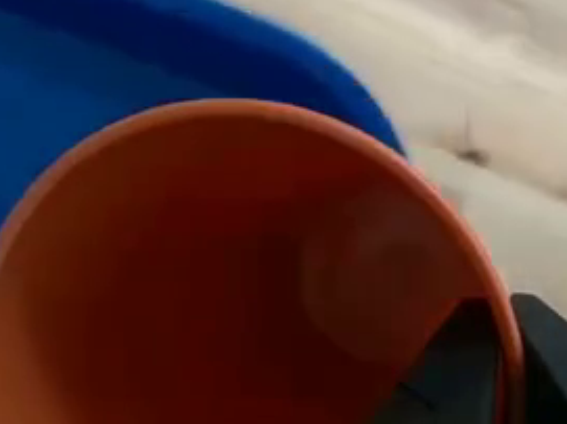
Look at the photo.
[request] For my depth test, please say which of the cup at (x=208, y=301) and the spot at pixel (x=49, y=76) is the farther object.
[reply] Probably the spot at pixel (x=49, y=76).
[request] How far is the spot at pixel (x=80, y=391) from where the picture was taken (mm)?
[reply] 117mm from the camera.
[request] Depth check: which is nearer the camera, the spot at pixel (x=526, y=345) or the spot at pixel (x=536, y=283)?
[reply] Pretty sure it's the spot at pixel (x=526, y=345).
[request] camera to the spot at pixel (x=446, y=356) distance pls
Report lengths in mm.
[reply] Around 79mm.
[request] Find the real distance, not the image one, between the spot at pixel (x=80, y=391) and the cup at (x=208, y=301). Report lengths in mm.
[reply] It's about 30mm.
